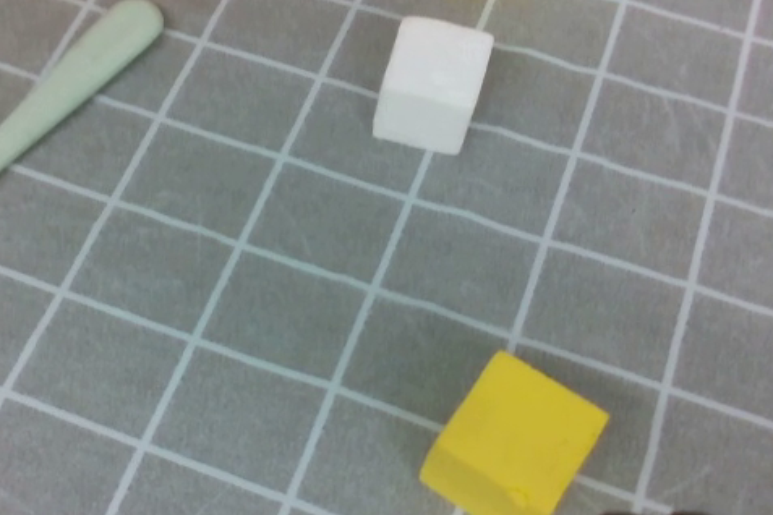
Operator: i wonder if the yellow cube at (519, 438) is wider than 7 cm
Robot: no
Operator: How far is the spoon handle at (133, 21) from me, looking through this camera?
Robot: 36.3 cm, roughly.
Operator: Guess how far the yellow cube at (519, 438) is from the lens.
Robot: 26.5 cm.
